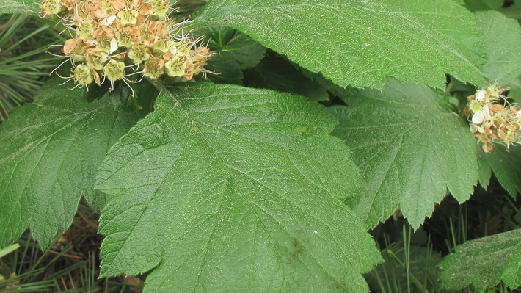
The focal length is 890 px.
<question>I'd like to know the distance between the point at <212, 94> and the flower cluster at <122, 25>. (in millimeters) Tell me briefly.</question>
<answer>Close to 35 mm.</answer>
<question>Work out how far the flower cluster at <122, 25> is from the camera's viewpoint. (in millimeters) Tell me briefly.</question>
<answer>Roughly 266 mm from the viewpoint.</answer>
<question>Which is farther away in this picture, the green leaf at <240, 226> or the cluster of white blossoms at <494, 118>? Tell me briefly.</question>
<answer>the cluster of white blossoms</answer>
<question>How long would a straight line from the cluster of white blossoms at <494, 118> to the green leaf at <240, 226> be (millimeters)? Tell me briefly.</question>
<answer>About 114 mm, straight-line.</answer>
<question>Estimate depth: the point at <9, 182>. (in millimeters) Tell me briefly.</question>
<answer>About 283 mm.</answer>
